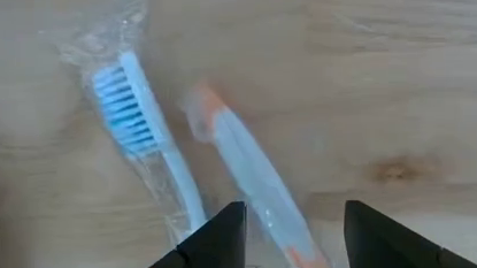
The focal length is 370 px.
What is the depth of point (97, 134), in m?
0.129
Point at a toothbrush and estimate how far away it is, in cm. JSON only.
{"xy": [259, 180], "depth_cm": 13.1}
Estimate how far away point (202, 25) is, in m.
0.115
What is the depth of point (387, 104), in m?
0.120
